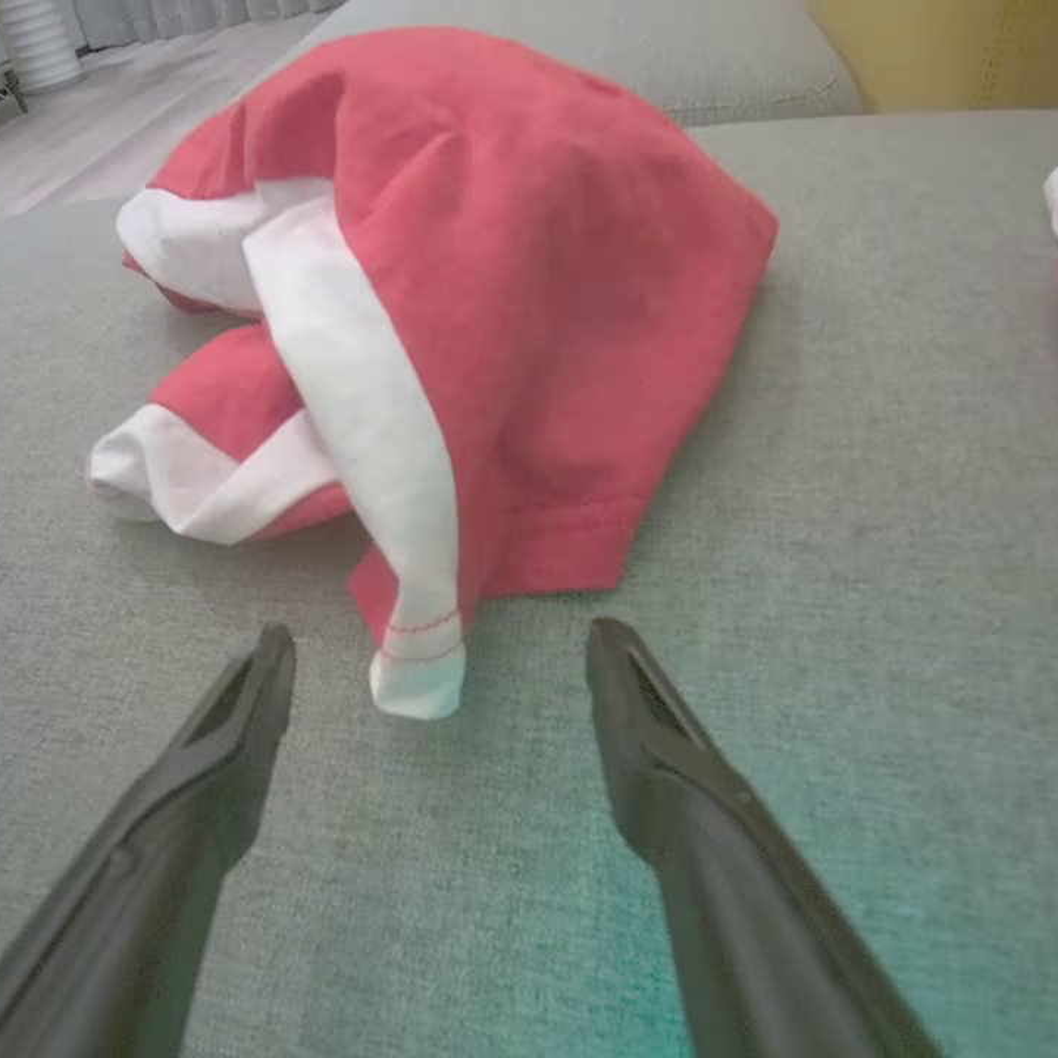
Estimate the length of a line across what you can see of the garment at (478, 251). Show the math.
Actual size: about 12.6 cm
Endpoints: (263, 535), (607, 83)
Size in the image = sqrt((607 - 263)^2 + (535 - 83)^2) = 568 px
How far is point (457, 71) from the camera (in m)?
0.144
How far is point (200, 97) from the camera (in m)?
2.261
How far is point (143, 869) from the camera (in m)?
0.072
